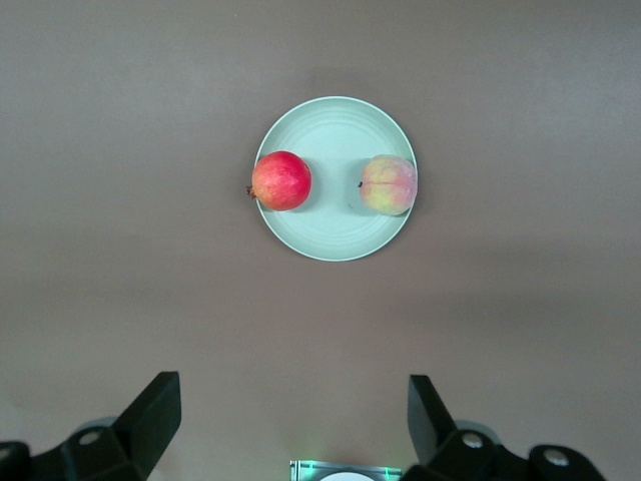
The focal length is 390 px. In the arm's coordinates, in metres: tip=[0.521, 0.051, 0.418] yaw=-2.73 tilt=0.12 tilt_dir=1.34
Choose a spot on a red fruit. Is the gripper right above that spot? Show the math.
Red fruit: pixel (281, 180)
Going straight down, the gripper lands at: (333, 222)
Gap right in the picture ≈ -0.060 m
Gap up in the picture ≈ 0.065 m
Picture right, in the arm's axes = (cos(yaw), sin(yaw)) = (cos(-2.73), sin(-2.73)) = (-0.916, -0.400)
Picture up, in the arm's axes = (-sin(yaw), cos(yaw)) = (0.400, -0.916)
Move = gap right × picture right + gap up × picture up = -0.060 × (-0.916, -0.400) + 0.065 × (0.400, -0.916) = (0.081, -0.036) m
Goal = tip + move = (0.521, 0.051) + (0.081, -0.036) = (0.602, 0.015) m
Distance to move = √(0.081² + (-0.036)²) = 0.089 m
Lined up (within 0.02 m)? 0.089 ≥ 0.02, so no
